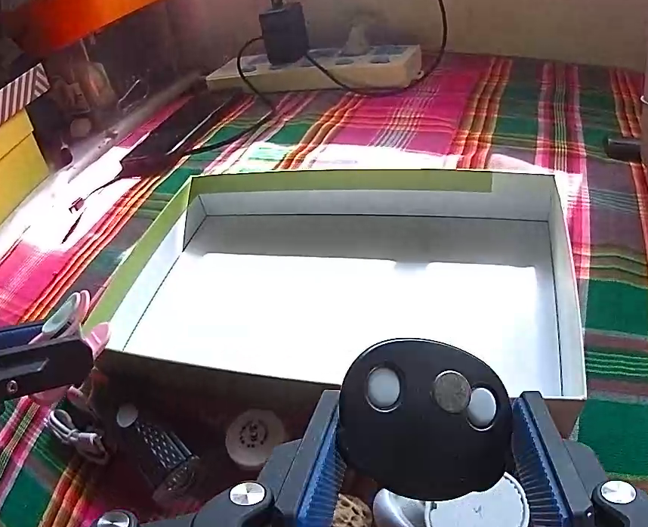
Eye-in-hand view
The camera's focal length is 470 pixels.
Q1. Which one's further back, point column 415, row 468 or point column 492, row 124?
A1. point column 492, row 124

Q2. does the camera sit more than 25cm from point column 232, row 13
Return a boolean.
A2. True

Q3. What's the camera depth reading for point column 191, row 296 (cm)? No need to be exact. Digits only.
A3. 28

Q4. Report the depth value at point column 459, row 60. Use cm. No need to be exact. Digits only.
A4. 49

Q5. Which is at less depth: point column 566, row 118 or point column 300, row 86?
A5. point column 566, row 118

